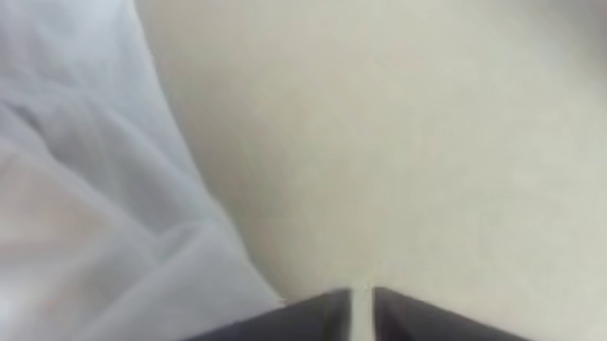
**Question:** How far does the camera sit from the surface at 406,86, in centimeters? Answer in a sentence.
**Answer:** The camera is separated from the surface at 406,86 by 19.2 centimeters.

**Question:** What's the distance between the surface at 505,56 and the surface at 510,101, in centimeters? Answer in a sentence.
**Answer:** Measured point to point, the surface at 505,56 and the surface at 510,101 are 3.1 centimeters apart.

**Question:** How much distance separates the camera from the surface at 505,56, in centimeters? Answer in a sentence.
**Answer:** Seen from the camera, the surface at 505,56 lies at a depth of 20.0 centimeters.

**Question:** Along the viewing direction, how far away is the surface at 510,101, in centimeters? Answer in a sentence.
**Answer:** From the lens, the surface at 510,101 is about 18.3 centimeters away.

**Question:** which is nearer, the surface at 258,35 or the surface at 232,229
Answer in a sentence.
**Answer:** Of the surface at 232,229 and the surface at 258,35, the one nearer the lens is the surface at 232,229.

